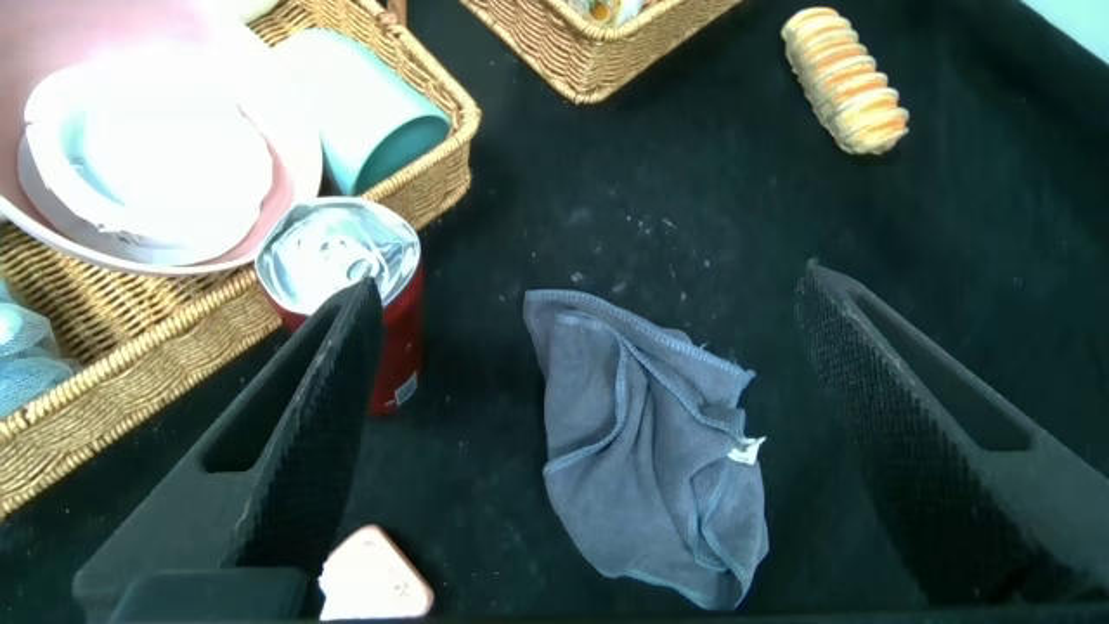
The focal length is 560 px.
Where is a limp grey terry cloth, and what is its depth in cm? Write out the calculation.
Pixel: (652, 475)
Edges: (635, 316), (663, 584)
Apparent size = √((663 − 635)² + (584 − 316)²) = 269 px
Real size ≈ 15.4 cm
Distance = focal length × real size ÷ apparent size = 560 × 15.4 ÷ 269 = 32.1 cm
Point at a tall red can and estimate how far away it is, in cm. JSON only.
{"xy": [340, 240], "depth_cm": 20.7}
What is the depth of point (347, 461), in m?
0.099
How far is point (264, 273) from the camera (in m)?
0.198
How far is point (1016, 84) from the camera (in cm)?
55.1
